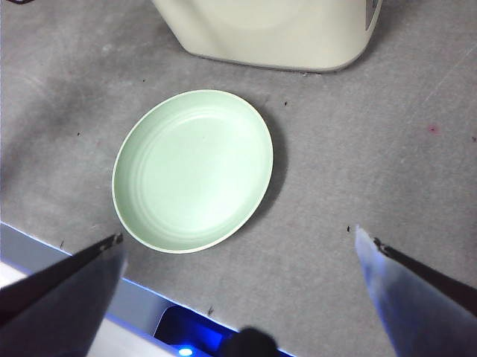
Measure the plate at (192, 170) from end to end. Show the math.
Actual span ≈ 19.6 cm
Edge pixels: (139, 241), (244, 101)
Span in pixels = √((244 - 139)² + (241 - 101)²) = 175 px
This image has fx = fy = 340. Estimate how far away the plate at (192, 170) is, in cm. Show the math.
Depth = focal length × actual span / span in pixels = 340 × 19.6 / 175 = 38.1 cm
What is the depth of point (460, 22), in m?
0.370
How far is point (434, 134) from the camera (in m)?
0.338
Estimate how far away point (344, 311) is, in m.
0.310
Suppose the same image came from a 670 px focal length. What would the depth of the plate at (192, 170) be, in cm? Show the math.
Depth = focal length × actual span / span in pixels = 670 × 19.6 / 175 = 75.0 cm
